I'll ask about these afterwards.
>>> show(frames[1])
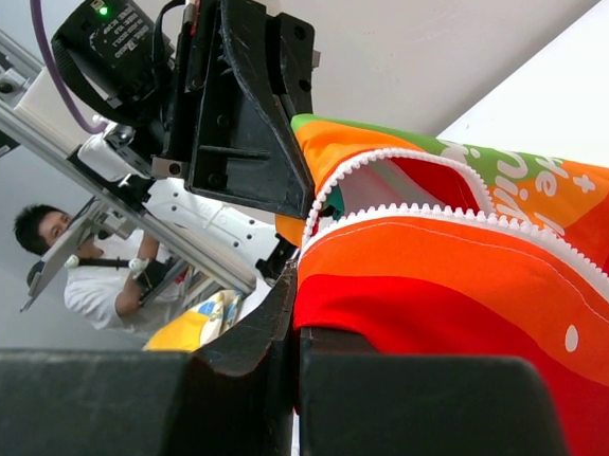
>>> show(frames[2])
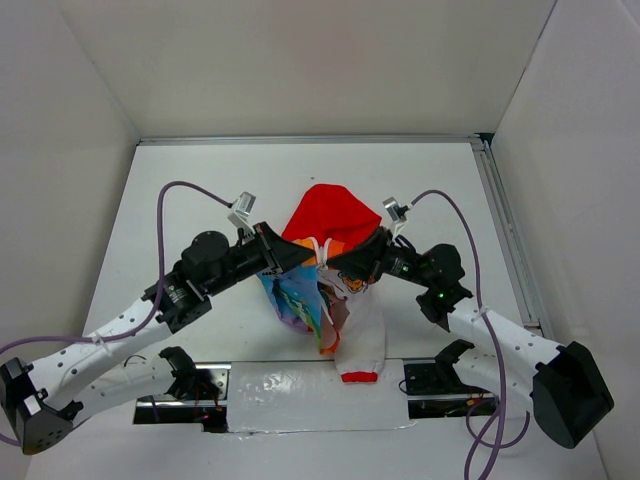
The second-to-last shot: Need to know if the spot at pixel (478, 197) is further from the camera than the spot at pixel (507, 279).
yes

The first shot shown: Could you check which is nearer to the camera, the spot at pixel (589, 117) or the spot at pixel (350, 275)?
It looks like the spot at pixel (350, 275) is nearer.

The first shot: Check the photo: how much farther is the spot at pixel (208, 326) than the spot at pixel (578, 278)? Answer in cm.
Approximately 68.5 cm.

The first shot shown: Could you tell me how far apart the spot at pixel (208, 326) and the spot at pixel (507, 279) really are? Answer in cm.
About 75.4 cm apart.

